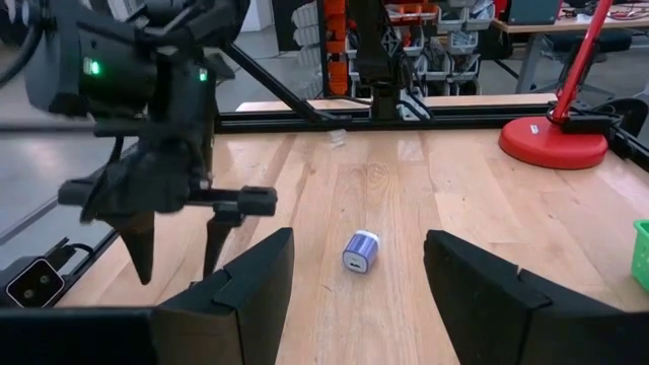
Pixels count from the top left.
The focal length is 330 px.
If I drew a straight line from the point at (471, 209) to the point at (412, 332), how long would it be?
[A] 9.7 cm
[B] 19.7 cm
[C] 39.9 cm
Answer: [B]
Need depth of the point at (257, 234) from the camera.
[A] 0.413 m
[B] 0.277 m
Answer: [A]
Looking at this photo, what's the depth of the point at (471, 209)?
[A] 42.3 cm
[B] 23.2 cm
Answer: [A]
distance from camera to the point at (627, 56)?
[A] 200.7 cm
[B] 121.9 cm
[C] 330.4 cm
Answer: [C]
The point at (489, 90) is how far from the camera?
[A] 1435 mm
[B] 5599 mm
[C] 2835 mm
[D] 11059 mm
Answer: [C]
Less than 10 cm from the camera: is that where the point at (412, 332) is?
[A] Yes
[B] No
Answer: [B]
